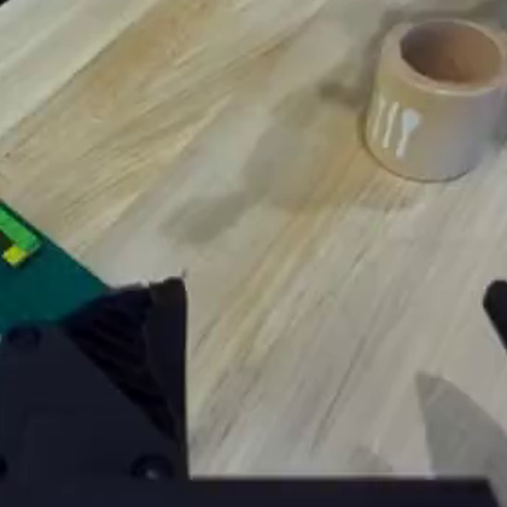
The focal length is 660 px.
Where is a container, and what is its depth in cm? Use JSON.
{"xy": [442, 95], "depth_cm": 28.3}
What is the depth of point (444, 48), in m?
0.318
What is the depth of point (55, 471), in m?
0.114
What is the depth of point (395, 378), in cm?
27.1
